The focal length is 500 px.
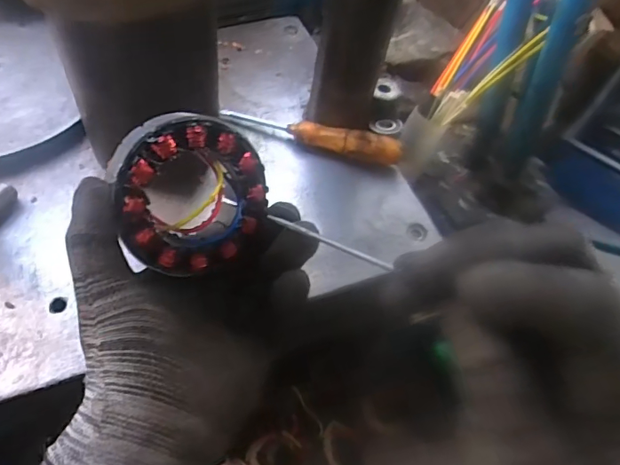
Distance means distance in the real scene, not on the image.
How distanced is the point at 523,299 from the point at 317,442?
0.61 metres

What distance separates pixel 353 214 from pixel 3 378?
32.4 centimetres

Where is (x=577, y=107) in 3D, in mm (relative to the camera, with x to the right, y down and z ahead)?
(534, -252, 1041)

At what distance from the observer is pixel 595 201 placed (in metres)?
1.07

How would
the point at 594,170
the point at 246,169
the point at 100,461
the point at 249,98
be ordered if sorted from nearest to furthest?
the point at 100,461 < the point at 246,169 < the point at 249,98 < the point at 594,170

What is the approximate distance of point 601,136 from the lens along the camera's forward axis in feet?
3.35

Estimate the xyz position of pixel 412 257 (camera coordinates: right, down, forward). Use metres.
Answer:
(0.041, 0.010, 0.203)

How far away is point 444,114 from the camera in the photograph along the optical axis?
564 mm

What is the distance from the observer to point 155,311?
9.37 inches

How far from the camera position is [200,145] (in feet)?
0.84

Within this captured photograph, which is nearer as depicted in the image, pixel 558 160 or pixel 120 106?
pixel 120 106

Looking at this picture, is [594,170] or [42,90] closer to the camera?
[42,90]

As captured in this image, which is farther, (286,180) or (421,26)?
(421,26)

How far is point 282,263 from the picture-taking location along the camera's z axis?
0.27 metres

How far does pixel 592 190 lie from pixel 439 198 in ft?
1.98

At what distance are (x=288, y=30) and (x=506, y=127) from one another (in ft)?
0.93

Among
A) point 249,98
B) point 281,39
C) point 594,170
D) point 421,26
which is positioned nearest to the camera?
point 249,98

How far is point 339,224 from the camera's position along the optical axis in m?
0.48

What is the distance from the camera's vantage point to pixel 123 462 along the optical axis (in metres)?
0.22

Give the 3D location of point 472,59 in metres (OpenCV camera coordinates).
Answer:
(0.175, -0.189, 0.550)

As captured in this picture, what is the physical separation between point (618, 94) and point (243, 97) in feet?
2.72

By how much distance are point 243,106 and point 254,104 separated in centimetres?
1.3

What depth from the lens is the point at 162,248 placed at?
0.26 m
